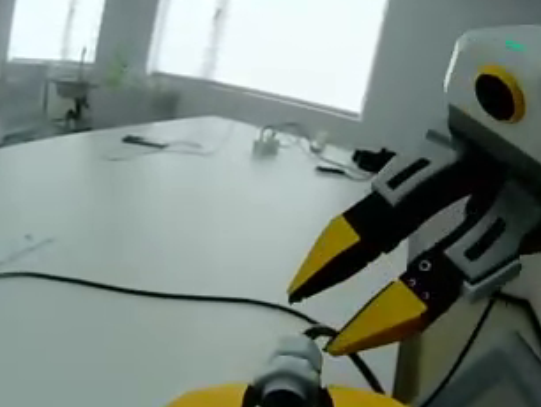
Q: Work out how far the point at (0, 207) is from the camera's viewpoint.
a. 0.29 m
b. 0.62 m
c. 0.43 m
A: b. 0.62 m
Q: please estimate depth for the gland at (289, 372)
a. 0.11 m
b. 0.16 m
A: a. 0.11 m
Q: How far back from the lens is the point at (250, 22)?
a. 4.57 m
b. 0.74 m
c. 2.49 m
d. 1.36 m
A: c. 2.49 m
